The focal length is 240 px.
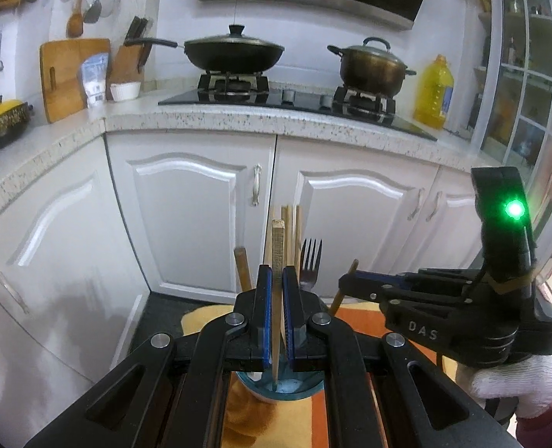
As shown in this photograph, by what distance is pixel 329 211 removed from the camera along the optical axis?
617 mm

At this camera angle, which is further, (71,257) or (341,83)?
(341,83)

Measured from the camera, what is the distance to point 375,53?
533 millimetres

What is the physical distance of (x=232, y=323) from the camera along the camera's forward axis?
0.259 feet

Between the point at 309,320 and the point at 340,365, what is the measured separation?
0.086 feet

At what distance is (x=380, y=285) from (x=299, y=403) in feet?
0.758

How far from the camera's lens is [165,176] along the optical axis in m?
0.553

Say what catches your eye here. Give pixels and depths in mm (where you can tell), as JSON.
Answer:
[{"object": "yellow oil bottle", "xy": [433, 93], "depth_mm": 752}, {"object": "speckled countertop", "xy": [239, 118], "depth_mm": 449}, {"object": "fork", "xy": [310, 260]}, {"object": "blue-green cup", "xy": [278, 387]}]

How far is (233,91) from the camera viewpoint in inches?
25.31

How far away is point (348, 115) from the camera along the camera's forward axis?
0.518 metres

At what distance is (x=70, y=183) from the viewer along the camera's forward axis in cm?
37.8

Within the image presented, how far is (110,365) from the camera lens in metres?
0.517

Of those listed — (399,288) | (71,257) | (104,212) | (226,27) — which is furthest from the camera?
(226,27)

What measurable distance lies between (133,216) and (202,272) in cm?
29.7

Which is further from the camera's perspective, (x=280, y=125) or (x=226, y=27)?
(x=226, y=27)

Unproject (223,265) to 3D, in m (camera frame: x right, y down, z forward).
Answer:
(-0.169, 0.136, 0.751)

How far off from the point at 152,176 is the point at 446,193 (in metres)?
0.825

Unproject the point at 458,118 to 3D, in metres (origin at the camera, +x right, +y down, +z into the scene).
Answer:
(0.967, -0.549, 0.891)
